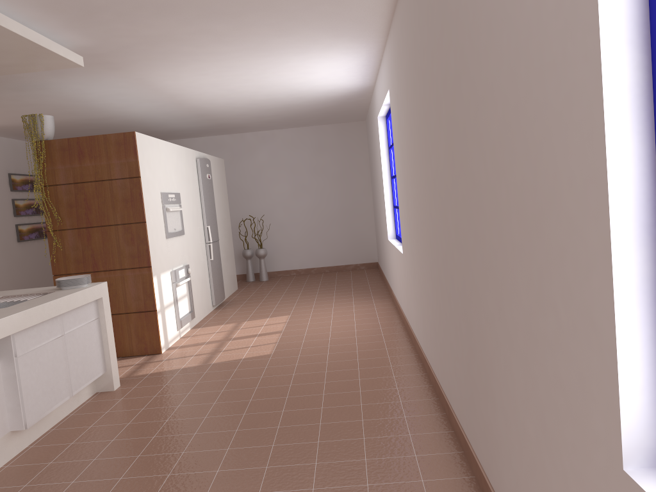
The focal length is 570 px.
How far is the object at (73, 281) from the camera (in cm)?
403.8
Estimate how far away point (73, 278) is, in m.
4.026
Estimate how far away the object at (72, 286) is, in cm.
404.1
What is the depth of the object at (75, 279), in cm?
403.7
